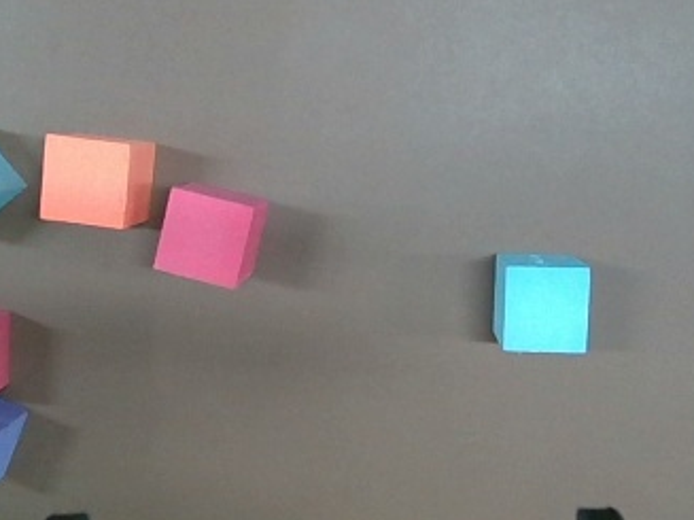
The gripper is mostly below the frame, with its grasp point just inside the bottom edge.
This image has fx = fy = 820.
(1) What translation of the gripper, in its own frame, lands the fingertips on the orange block at (x=96, y=179)?
Solution: 186 mm left / 41 mm up / 404 mm forward
